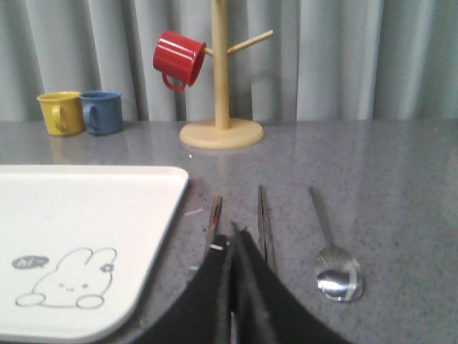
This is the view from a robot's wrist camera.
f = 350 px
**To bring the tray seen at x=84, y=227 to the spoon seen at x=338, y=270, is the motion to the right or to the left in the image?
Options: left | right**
right

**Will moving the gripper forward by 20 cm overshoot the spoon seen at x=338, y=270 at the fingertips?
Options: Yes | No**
Yes

